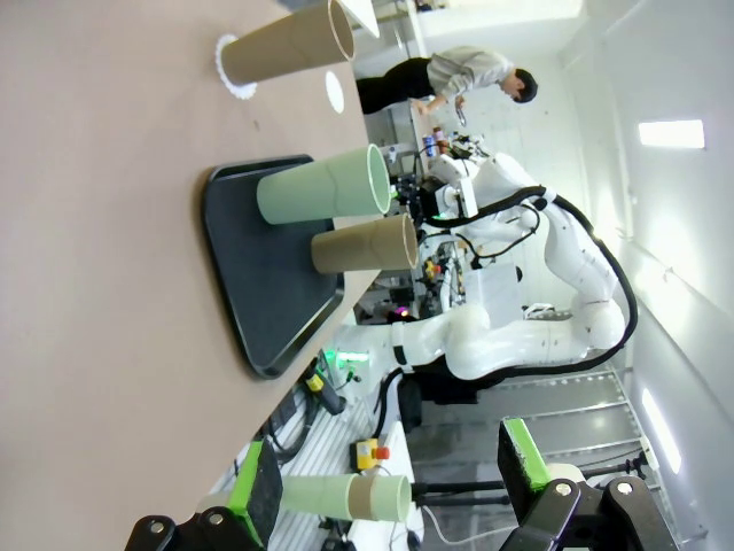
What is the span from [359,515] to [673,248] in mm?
3241

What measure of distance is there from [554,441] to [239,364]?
12.207 ft

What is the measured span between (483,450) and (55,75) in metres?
4.097

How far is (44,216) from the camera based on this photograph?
0.237 metres

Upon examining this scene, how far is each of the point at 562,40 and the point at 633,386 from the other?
12.008ft

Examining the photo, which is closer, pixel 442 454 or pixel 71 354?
pixel 71 354

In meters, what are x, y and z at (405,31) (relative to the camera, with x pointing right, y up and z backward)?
(0.355, 2.306, -3.342)

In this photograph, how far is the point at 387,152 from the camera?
2.271 metres

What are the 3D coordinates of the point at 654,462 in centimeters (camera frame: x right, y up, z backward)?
(255.7, -158.6, -284.2)

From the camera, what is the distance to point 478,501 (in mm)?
3282

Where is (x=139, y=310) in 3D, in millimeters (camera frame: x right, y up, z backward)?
(-196, -23, -324)

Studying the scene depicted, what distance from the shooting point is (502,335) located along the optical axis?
92.7 centimetres

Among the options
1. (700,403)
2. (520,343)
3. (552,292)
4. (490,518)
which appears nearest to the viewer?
(520,343)

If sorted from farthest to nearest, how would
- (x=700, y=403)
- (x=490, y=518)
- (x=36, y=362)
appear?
1. (x=490, y=518)
2. (x=700, y=403)
3. (x=36, y=362)

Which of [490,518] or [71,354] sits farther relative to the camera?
[490,518]

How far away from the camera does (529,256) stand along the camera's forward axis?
4.510 meters

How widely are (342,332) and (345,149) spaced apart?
459 millimetres

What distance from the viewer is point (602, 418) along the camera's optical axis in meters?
3.378

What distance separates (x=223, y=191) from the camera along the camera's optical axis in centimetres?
45.7

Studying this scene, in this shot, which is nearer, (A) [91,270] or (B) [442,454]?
(A) [91,270]

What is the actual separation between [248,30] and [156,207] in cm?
35.5

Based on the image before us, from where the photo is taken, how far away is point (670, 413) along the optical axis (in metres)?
2.750

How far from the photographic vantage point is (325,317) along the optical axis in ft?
2.185
